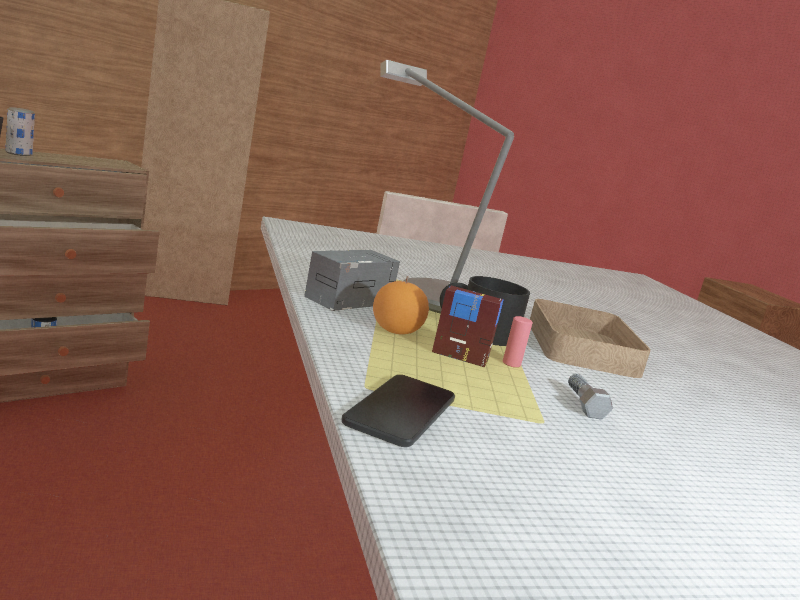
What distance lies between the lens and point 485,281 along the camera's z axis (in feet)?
3.490

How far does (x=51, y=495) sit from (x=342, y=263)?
1.152 m

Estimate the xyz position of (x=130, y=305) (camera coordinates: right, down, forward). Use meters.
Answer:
(-0.819, 0.017, 2.125)

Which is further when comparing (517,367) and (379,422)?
(517,367)

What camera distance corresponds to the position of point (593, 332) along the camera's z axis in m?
1.171

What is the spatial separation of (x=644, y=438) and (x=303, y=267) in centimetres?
64.7

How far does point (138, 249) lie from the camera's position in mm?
2032

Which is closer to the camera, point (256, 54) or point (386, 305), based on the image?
point (386, 305)

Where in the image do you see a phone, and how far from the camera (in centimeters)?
(399,410), 70.1 centimeters

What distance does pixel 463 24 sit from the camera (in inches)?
158.02

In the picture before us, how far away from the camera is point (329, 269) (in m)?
0.999

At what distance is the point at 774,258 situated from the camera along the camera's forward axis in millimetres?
3130

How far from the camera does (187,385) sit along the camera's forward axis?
239.6cm

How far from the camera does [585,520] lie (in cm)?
58.6

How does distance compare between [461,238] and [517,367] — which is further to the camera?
[461,238]

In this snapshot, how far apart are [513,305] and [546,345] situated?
78mm

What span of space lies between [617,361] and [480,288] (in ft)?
0.713

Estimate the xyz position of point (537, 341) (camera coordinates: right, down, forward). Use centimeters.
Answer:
(20.9, 6.3, 106.5)
